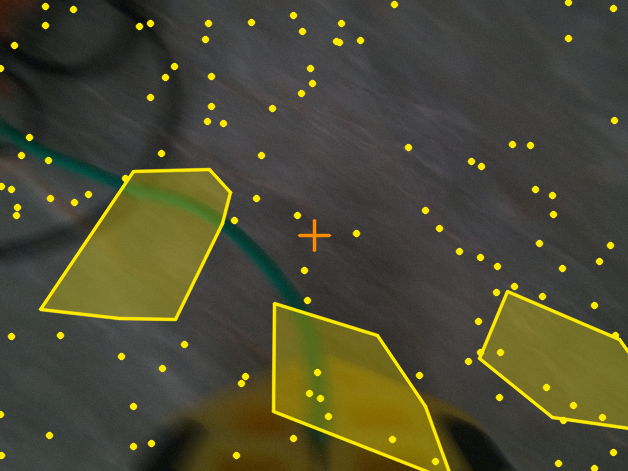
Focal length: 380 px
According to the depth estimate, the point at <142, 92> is 0.100 meters from the camera.
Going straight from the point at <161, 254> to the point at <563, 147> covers 0.109 meters.
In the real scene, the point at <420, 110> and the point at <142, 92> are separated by 0.073 meters, point to point.
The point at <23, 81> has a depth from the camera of 0.100 meters.
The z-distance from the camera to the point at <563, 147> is 0.099 meters.
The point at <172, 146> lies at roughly 0.100 meters from the camera.
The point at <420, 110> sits 0.100 meters from the camera.
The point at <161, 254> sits 0.101 meters from the camera.
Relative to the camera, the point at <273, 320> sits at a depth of 0.101 meters.
